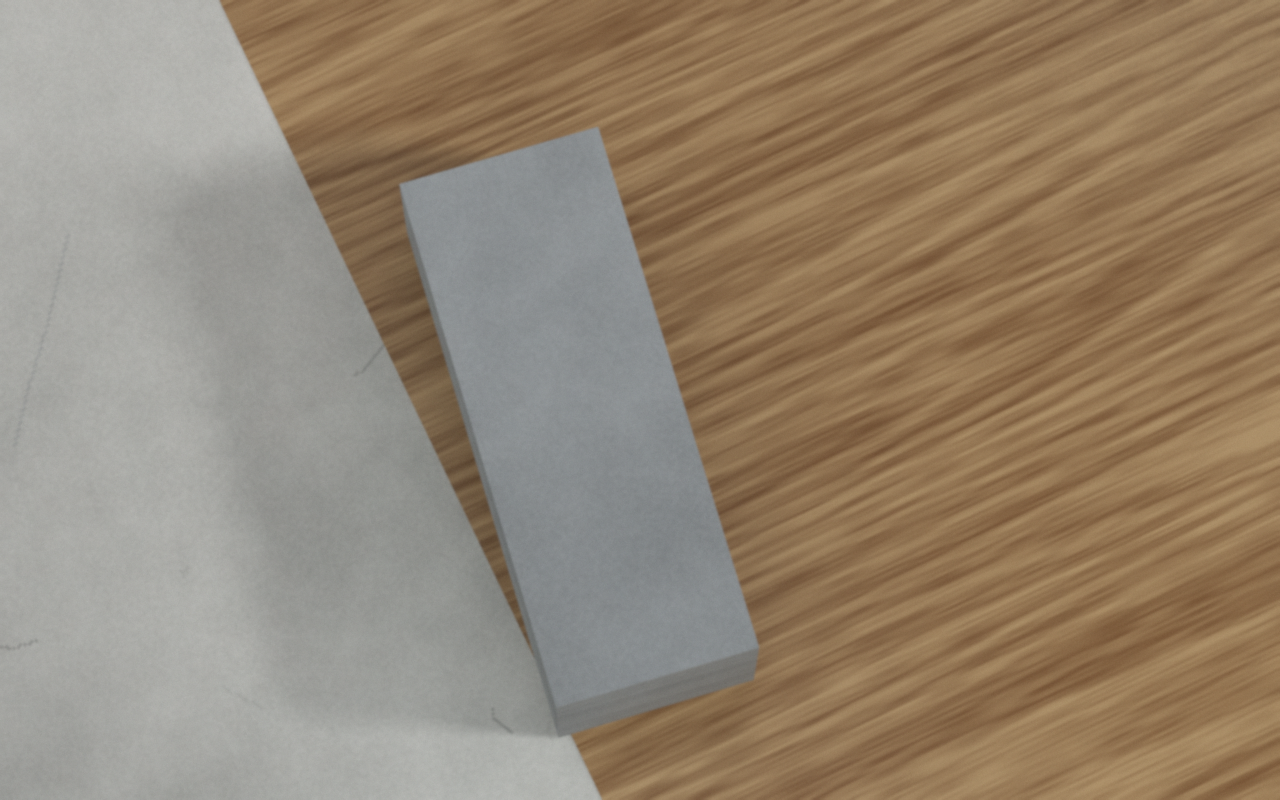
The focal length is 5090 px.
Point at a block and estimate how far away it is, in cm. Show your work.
Location: (579, 432)
Opposite edges: (498, 156), (662, 706)
Apparent span = √((662 − 498)² + (706 − 156)²) = 574 px
Actual span ≈ 10.7 cm
Depth = focal length × actual span / apparent span = 5090 × 10.7 / 574 = 94.9 cm
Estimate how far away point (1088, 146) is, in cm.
98.6
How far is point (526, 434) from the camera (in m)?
0.94
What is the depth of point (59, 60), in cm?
98.9
